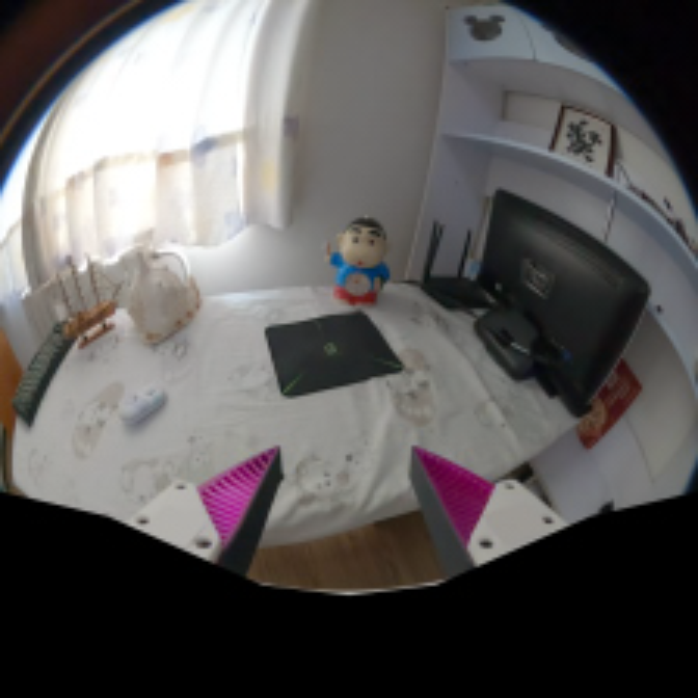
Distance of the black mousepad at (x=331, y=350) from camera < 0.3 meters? no
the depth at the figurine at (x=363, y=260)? The distance between the lens and the figurine at (x=363, y=260) is 0.600 meters.
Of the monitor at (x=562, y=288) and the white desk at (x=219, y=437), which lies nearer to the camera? From the camera's viewpoint, the closer of the monitor at (x=562, y=288) and the white desk at (x=219, y=437) is the white desk.
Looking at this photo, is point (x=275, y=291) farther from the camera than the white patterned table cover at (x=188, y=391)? yes
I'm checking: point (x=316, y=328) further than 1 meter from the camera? no
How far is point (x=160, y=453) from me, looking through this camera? The distance from the camera to point (x=160, y=453) is 0.326 meters.
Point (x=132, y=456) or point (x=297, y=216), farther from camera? Seen from the camera, of point (x=132, y=456) and point (x=297, y=216) the further one is point (x=297, y=216).
